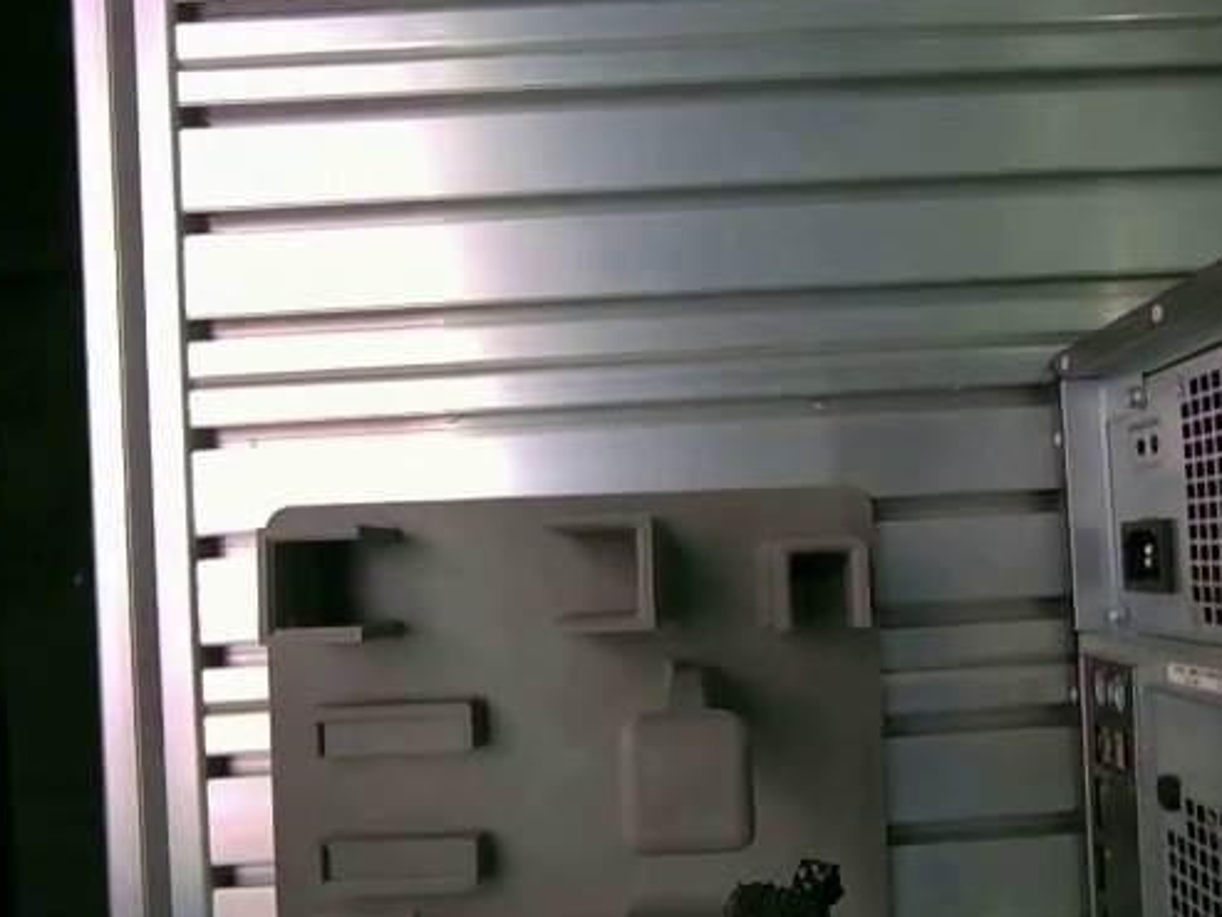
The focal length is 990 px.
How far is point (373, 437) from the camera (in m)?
0.359
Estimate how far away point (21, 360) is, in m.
1.146
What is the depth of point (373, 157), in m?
0.361
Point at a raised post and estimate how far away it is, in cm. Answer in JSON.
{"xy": [685, 776], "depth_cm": 21.3}
